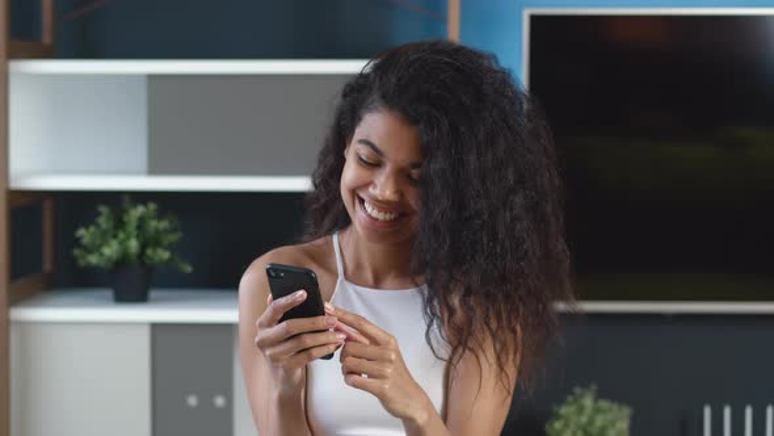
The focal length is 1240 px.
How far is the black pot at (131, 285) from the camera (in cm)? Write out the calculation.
Edge pixels: (112, 281), (150, 281)
True span ~ 9.5 cm
Span in the image = 150 - 112 = 38 px
Depth = focal length * true span / span in the image = 1240 * 9.5 / 38 = 310.0 cm
